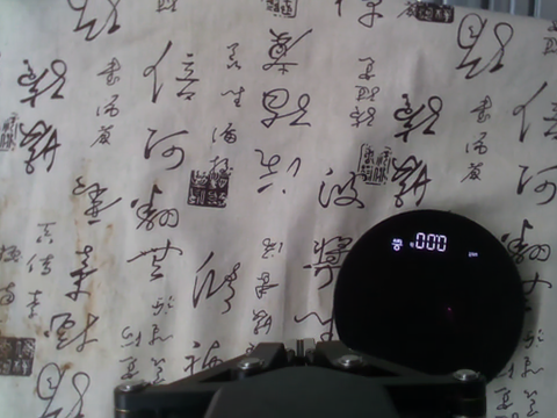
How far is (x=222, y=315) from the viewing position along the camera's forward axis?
0.42 m

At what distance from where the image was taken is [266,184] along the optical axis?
427mm

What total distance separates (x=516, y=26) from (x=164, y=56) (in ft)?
0.93

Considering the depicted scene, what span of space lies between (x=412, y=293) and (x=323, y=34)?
0.22 metres

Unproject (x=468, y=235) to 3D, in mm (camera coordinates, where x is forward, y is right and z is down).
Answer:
(400, 147, 20)

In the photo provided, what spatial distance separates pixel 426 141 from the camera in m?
0.42

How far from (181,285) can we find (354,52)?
0.761 ft

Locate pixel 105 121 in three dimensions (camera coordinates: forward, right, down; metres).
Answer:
(0.435, -0.140, -0.071)

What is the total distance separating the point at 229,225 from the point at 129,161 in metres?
0.10

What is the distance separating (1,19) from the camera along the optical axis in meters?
0.44

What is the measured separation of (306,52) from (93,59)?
17.3 cm

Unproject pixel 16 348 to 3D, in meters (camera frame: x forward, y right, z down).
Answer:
(0.431, -0.207, 0.111)

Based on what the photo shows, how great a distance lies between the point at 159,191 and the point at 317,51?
0.17 metres

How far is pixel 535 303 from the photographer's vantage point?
418 mm

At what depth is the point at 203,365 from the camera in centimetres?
41.9

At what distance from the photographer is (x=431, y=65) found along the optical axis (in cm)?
41.0

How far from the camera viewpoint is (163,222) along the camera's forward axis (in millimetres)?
430

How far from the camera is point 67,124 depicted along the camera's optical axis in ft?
1.43
